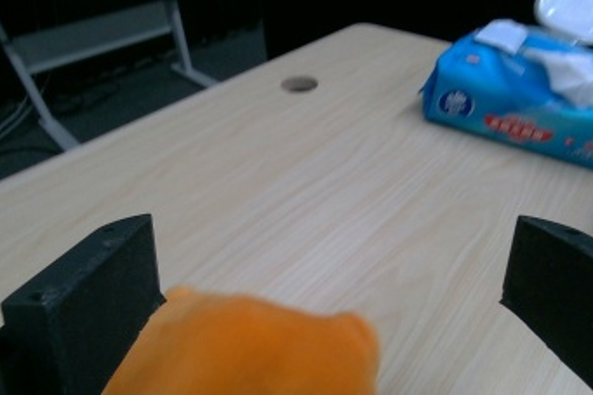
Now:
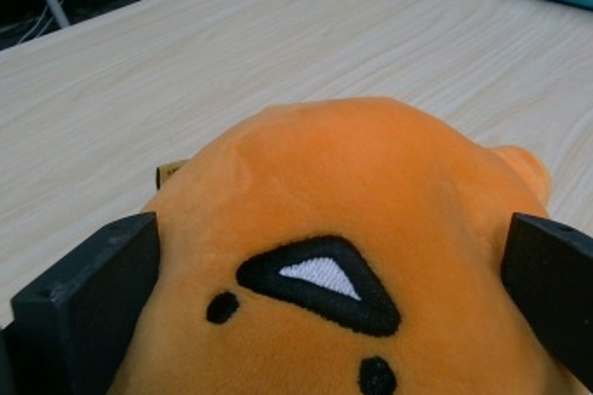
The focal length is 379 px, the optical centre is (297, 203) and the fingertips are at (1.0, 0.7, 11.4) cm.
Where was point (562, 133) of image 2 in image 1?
[449, 261]
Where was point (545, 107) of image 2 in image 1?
[437, 235]
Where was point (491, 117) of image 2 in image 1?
[393, 248]
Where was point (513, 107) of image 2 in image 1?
[412, 237]
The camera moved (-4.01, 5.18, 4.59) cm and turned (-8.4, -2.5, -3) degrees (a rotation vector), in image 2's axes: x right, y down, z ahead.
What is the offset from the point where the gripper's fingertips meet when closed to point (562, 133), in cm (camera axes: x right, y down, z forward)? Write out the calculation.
Match in image 1: (449, 261)
Lens distortion: small
With the camera's turn undone = (449, 261) rotated by (8.4, 2.5, 3) degrees = (465, 214)
Parallax in x = 465 - 562 = -97 px
Pixels from centre = 465 - 297 = 168 px
Depth = (focal length * move right - pixels from centre * move ahead) / parallax = (379 * (-4.01) - 168 * 4.59) / (-97) = (-1519.79 - 771.12) / (-97) = -2290.91 / (-97) = 23.6 cm
Right of the camera: about 16.7 cm
Down from the camera: about -4.5 cm
From the fingertips = (right, down, depth) - fingertips = (16.7, -4.5, 23.6) - (1.0, 0.7, 11.4) = (15.7, -5.2, 12.2) cm
Would the fingertips close on that exact spot? no
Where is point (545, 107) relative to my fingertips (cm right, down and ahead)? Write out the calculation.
Match in image 1: (437, 235)
Lens distortion: small
With the camera's turn undone = (437, 235) rotated by (8.4, 2.5, 3) degrees = (455, 187)
Parallax in x = 455 - 545 = -90 px
Pixels from centre = 455 - 297 = 158 px
Depth = (focal length * move right - pixels from centre * move ahead) / parallax = (379 * (-4.01) - 158 * 4.59) / (-90) = (-1519.79 - 725.22) / (-90) = -2245.01 / (-90) = 24.9 cm
Right of the camera: about 16.5 cm
Down from the camera: about -6.4 cm
From the fingertips = (right, down, depth) - fingertips = (16.5, -6.4, 24.9) - (1.0, 0.7, 11.4) = (15.5, -7.1, 13.5) cm
Would the fingertips close on that exact spot? no
